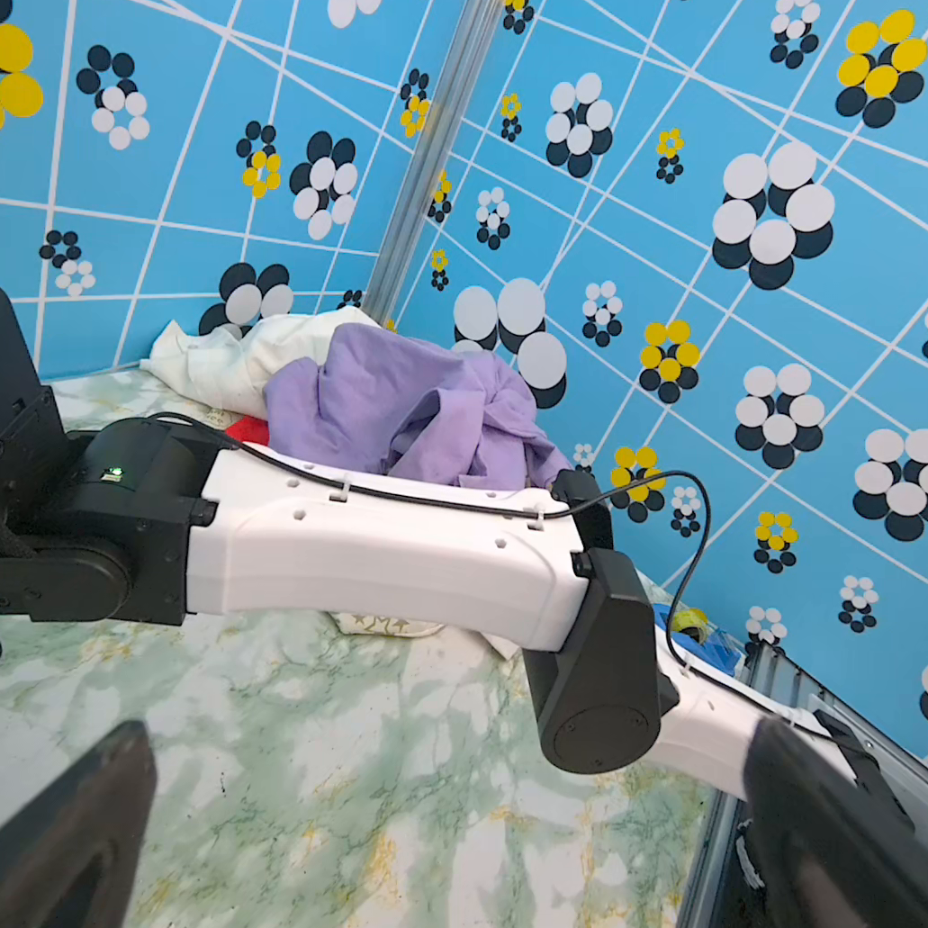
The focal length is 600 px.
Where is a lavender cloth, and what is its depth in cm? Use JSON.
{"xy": [465, 432], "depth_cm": 53.8}
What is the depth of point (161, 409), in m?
0.664
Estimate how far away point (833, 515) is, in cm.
71.2
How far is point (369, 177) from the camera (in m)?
0.876
